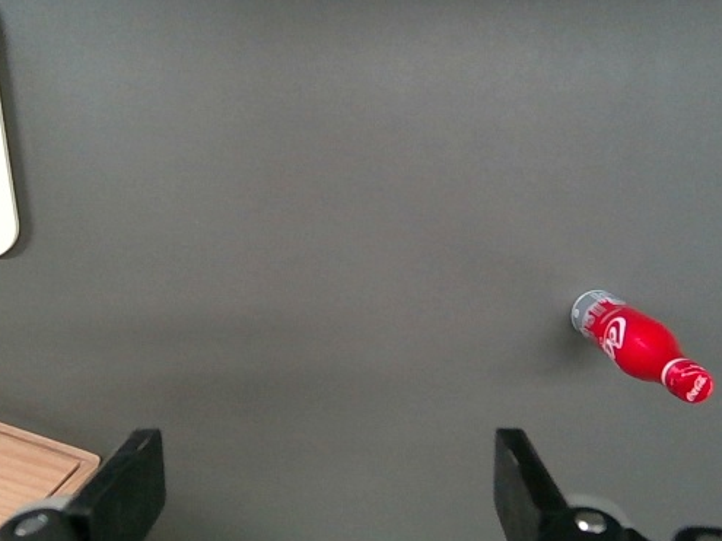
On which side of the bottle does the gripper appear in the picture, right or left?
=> Left.
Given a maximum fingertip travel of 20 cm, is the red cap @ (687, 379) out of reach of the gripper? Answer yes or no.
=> Yes.
